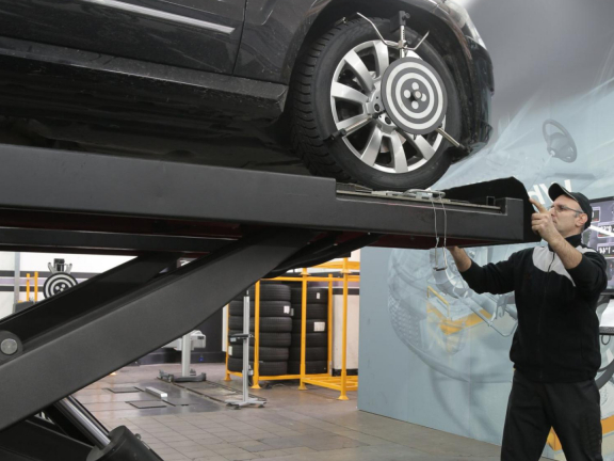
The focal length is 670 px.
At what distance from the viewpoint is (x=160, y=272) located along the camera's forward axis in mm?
2485

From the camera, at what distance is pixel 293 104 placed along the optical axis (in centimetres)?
204

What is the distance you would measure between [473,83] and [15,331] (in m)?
1.75

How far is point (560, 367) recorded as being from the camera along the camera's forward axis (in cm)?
253

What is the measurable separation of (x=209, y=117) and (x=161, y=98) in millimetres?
188

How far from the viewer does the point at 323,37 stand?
2.07 meters

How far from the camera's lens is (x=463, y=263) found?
2.49m

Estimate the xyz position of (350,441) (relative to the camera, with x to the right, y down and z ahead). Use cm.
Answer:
(33, 160, 511)

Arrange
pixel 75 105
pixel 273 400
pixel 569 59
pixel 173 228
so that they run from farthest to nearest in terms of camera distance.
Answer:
pixel 273 400, pixel 569 59, pixel 173 228, pixel 75 105

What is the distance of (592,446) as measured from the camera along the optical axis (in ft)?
8.06

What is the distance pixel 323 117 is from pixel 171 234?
28.4 inches

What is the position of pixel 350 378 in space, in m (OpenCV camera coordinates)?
(0.52, 1.77, 8.02)

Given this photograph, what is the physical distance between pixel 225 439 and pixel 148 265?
2987 mm

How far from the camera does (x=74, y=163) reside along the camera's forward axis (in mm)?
1333

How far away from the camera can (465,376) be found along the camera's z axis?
519 centimetres

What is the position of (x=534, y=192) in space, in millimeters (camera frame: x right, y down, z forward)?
(1628, -271, 4821)

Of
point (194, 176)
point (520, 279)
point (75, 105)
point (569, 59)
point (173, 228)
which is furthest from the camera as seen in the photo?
point (569, 59)

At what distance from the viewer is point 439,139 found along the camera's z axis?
2202mm

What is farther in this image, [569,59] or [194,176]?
[569,59]

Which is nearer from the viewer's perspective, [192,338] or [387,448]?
[387,448]

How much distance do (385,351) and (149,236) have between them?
13.4 feet

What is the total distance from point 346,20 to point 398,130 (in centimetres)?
41

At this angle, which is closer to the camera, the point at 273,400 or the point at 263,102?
the point at 263,102
